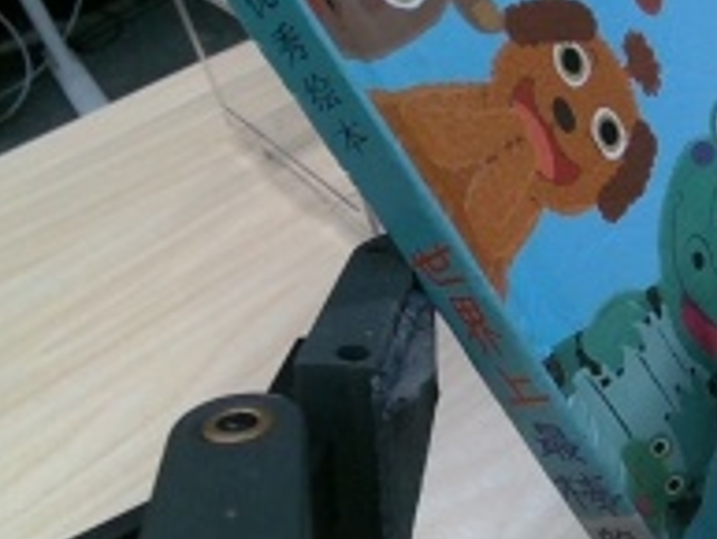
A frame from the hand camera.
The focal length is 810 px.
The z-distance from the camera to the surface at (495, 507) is 25.0 cm.
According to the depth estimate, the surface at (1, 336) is 37.6 cm from the camera.
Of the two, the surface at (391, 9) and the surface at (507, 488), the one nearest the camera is the surface at (391, 9).
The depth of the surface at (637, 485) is 8.5 cm.
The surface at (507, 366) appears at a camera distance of 8.4 cm.
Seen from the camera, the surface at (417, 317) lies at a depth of 8.8 cm.
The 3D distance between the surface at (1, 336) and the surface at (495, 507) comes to 23.3 cm.
